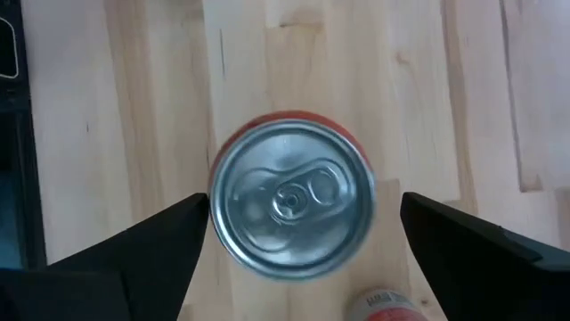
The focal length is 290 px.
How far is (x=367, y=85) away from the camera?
0.215 meters

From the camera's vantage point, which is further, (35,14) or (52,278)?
(35,14)

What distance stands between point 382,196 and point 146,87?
0.195 m

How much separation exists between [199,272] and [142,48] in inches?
6.90

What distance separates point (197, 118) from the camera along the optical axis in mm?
218

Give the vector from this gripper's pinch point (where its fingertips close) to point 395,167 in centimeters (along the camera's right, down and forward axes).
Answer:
(7.3, -1.2, 10.5)

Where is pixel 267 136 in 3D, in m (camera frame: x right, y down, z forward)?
(-0.005, -0.007, 0.096)

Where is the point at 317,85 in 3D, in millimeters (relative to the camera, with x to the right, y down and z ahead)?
(25, -54, 216)

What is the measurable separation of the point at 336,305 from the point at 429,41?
0.209 meters

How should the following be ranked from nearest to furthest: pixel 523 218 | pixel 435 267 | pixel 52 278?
1. pixel 52 278
2. pixel 435 267
3. pixel 523 218

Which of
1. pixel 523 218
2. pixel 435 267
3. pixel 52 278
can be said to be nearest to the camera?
pixel 52 278

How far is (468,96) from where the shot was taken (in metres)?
0.213

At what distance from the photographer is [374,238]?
0.215m

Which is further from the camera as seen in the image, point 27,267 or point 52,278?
point 27,267

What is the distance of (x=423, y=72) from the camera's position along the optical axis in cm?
21.4

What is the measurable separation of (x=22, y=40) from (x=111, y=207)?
14.4 cm

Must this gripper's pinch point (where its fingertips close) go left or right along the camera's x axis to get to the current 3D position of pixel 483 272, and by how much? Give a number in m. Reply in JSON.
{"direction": "right", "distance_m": 0.038}

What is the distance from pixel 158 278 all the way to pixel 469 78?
238 mm

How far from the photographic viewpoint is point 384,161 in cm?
21.5

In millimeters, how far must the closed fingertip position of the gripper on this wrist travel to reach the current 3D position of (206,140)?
132

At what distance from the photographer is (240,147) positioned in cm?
9.7

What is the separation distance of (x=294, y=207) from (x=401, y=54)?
0.171 m

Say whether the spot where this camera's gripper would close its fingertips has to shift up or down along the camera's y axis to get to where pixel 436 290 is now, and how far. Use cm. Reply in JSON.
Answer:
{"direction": "down", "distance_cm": 2.2}

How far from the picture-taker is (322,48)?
0.215 metres

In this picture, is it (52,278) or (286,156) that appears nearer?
(52,278)

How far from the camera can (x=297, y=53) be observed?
21.6cm

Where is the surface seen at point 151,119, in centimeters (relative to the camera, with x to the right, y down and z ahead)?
(-9.9, -2.9, 21.8)
